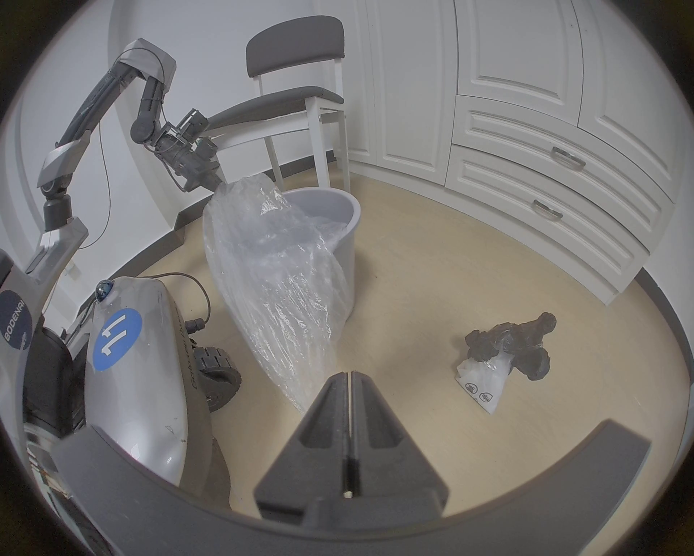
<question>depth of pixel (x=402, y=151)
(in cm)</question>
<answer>73.7 cm.</answer>
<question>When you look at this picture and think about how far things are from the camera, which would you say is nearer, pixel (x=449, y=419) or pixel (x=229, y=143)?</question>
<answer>Pixel (x=449, y=419).</answer>
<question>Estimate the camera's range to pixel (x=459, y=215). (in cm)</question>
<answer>67.6 cm.</answer>
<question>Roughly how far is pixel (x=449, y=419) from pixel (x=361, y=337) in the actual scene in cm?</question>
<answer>23.1 cm.</answer>
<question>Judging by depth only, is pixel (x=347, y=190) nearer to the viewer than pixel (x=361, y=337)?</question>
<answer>No.</answer>
